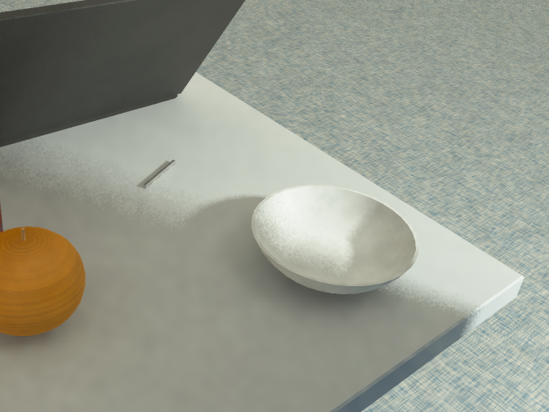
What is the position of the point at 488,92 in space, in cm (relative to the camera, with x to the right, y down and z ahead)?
(85.9, -45.5, 277.2)

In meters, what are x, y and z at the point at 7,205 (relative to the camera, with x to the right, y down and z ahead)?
(-0.255, 0.000, 0.680)

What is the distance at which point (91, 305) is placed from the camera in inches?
22.86

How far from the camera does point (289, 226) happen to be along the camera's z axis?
68.7 centimetres

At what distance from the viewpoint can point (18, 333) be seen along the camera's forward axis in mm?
518

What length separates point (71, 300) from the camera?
52.5 centimetres

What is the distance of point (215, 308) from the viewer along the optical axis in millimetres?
595

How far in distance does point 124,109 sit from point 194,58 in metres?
0.108

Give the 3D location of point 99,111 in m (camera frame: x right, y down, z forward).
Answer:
(-0.205, -0.111, 0.827)

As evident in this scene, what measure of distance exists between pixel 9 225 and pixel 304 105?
1.868 meters

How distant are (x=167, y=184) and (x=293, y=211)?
144mm

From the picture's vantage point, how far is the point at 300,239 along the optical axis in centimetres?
68.4

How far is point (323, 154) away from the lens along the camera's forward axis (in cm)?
84.4

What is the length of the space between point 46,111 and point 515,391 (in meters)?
1.117

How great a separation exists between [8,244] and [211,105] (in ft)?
1.466

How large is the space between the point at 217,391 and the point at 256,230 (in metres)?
0.167

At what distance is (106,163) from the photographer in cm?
76.5

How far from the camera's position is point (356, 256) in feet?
2.212
